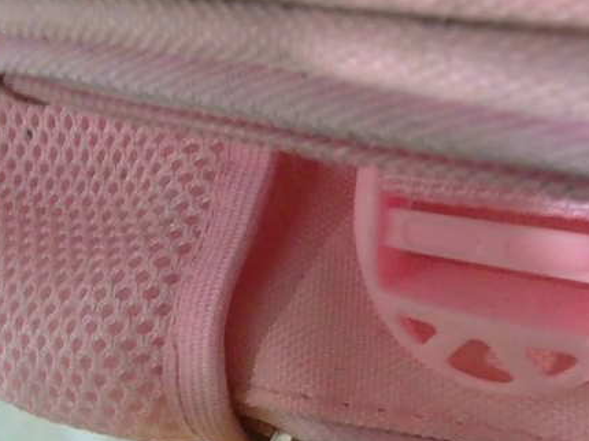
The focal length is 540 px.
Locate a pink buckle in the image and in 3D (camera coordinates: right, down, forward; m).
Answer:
[511,300], at (0.023, 0.009, 0.057)

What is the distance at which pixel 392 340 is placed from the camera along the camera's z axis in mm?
66

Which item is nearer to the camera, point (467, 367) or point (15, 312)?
point (467, 367)

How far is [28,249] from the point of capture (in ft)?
0.291

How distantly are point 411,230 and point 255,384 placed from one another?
0.029m

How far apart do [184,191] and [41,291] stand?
29 mm

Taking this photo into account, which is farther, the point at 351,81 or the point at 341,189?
the point at 341,189

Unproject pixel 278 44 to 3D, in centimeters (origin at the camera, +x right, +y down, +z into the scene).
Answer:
(-0.1, -1.5, 4.8)

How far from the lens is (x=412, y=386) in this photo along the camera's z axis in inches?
2.53

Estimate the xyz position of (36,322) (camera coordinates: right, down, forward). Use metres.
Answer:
(-0.040, 0.016, 0.083)

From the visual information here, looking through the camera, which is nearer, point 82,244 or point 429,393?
point 429,393

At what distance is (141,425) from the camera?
0.076m

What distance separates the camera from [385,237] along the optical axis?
0.203 ft

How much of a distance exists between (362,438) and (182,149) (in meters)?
0.047

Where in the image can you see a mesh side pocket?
(52, 286)

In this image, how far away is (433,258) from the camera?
0.061 meters

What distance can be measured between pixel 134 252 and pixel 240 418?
0.028 meters

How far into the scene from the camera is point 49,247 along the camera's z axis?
0.087 metres

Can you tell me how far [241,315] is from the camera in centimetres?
7.2
